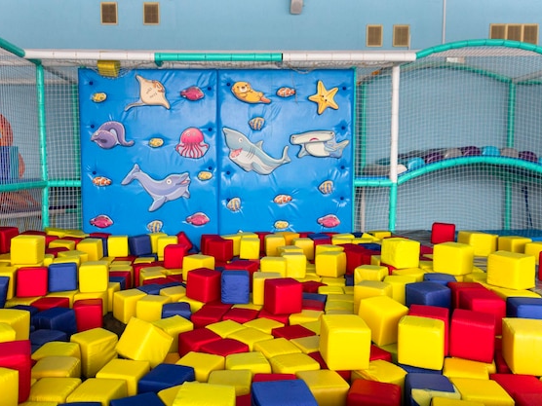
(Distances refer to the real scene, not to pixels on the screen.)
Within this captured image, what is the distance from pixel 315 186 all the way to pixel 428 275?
2.12 meters

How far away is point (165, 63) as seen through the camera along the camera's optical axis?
15.0 feet

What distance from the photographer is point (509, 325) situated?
2.08m

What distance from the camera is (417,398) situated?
5.55ft

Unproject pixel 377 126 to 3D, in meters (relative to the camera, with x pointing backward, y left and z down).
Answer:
(-5.78, -1.30, -0.94)

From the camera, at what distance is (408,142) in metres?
6.28

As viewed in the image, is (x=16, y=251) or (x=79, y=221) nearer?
(x=16, y=251)

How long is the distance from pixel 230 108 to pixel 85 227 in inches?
74.6

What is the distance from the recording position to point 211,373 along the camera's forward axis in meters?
1.85

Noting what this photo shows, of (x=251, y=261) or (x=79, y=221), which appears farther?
(x=79, y=221)

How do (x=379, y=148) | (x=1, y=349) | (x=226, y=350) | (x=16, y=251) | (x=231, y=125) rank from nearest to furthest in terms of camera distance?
(x=1, y=349)
(x=226, y=350)
(x=16, y=251)
(x=231, y=125)
(x=379, y=148)

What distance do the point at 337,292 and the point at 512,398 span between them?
4.43 ft

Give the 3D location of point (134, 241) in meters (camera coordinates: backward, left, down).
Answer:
(-3.99, 1.16, 0.33)

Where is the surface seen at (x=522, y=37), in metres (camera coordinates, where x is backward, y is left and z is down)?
(-6.21, -3.26, -2.15)

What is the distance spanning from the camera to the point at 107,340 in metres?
2.21

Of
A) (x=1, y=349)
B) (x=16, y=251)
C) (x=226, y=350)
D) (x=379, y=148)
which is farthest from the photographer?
(x=379, y=148)

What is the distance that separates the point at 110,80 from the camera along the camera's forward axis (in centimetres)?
466

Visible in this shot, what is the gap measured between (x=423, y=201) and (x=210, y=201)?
3133mm

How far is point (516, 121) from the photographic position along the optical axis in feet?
20.7

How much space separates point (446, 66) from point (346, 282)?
3563 mm

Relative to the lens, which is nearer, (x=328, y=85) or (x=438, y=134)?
(x=328, y=85)

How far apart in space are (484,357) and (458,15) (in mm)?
5371

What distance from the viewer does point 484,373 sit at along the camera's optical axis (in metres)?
1.92
